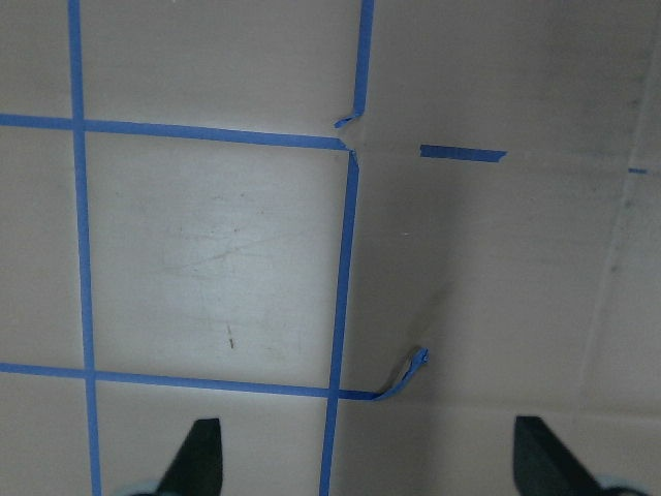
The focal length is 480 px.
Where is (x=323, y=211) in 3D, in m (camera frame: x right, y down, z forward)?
(-0.010, -0.033, 0.431)

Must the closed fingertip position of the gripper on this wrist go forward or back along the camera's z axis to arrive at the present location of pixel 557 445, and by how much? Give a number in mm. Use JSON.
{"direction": "back", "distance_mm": 36}

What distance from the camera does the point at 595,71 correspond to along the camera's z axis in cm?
39.9

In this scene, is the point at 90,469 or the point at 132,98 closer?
the point at 132,98

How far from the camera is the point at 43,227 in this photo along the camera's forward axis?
438mm

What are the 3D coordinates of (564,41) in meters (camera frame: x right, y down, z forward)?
(0.190, -0.170, 0.394)

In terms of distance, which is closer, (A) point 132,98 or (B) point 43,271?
(A) point 132,98

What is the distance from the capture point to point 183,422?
0.484 metres

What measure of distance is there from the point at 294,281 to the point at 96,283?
188 millimetres

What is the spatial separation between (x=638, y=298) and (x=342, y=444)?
1.048ft

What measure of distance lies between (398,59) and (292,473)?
16.38 inches

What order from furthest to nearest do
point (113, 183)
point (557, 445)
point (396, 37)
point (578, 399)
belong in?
point (578, 399)
point (113, 183)
point (396, 37)
point (557, 445)

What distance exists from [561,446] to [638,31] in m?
0.401

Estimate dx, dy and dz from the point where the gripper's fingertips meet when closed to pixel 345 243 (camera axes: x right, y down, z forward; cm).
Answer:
(-0.2, -6.2, 27.7)

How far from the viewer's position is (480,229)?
43.2 cm

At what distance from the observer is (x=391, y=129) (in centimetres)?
41.3

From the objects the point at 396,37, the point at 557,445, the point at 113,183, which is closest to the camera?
the point at 557,445

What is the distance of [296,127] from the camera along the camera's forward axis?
0.413 meters

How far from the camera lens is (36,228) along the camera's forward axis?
17.27 inches

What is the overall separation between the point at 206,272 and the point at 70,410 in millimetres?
209

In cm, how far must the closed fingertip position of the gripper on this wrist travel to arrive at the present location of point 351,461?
36.9

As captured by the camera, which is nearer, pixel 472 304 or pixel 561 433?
pixel 472 304

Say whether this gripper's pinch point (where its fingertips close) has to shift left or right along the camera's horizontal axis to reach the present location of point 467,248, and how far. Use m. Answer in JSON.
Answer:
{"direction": "right", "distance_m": 0.109}

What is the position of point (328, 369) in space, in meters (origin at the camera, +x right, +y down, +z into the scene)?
(-0.006, 0.119, 0.468)

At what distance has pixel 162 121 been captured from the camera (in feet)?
1.359

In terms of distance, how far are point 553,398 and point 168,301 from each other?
386 millimetres

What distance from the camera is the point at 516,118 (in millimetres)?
409
